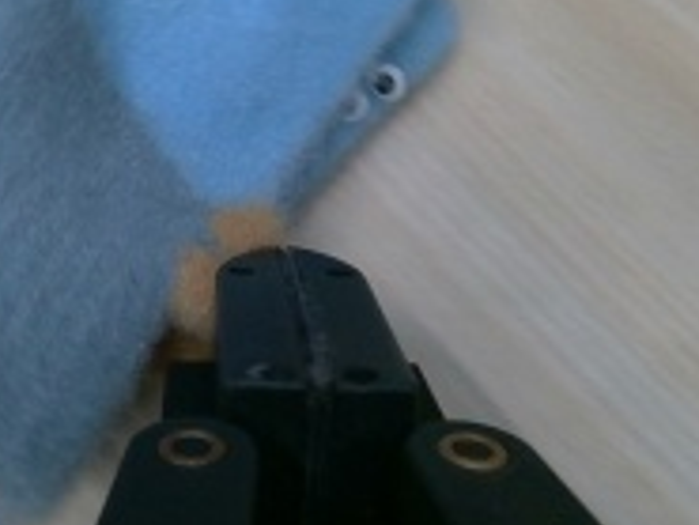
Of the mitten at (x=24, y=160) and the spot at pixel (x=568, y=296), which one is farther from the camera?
spot at pixel (x=568, y=296)
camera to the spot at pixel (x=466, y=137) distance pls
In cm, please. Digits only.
13.4
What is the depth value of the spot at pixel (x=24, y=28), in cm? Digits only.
12.2
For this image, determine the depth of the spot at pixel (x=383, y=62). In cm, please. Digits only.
13.0
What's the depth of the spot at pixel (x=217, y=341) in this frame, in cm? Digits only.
8.2
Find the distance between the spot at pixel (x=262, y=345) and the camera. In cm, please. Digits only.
8.1
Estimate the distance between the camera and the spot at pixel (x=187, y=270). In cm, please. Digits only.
10.3
